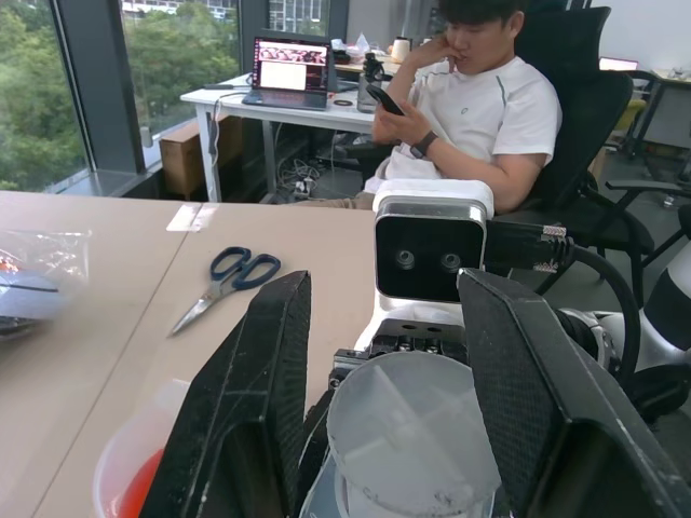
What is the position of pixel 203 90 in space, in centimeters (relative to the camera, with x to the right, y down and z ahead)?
(-51.3, -62.2, 153.9)

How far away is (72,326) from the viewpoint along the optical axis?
41.2 cm

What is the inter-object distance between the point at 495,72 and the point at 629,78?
0.30 metres

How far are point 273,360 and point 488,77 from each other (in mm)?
1130

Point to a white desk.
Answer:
(275, 113)

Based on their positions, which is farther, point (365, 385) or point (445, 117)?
point (445, 117)

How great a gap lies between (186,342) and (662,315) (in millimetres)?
389

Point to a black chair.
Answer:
[587,98]

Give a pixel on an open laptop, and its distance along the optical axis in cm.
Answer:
(288,75), 157.6 cm

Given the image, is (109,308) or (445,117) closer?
(109,308)

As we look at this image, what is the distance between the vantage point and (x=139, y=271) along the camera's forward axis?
49.5 cm

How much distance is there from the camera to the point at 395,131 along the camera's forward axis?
105.2cm

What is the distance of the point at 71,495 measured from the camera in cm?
28.3

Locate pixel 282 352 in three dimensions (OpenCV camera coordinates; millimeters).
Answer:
(-10, 15, 70)

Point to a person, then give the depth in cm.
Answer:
(475,109), 104.6 cm

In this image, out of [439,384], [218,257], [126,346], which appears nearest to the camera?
[439,384]

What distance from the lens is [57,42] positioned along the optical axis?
1280 millimetres

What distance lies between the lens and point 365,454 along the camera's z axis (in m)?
0.10

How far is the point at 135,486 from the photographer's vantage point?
23.4 centimetres

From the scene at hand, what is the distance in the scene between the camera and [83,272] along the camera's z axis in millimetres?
412

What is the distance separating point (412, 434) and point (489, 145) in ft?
3.44
